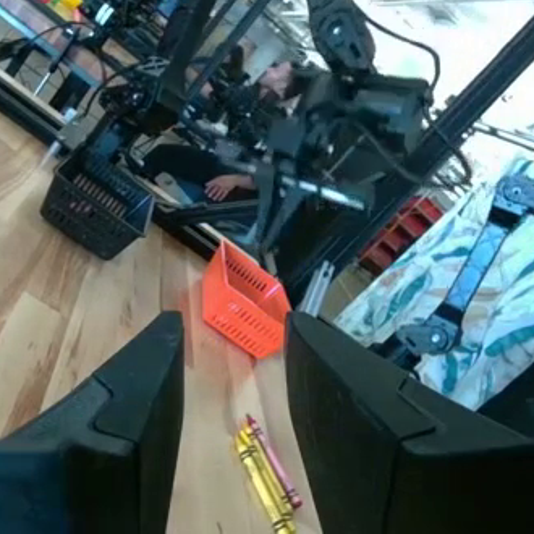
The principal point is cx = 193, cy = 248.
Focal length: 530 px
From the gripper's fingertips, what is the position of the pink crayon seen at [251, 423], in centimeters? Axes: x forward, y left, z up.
(37.4, -4.4, -14.4)
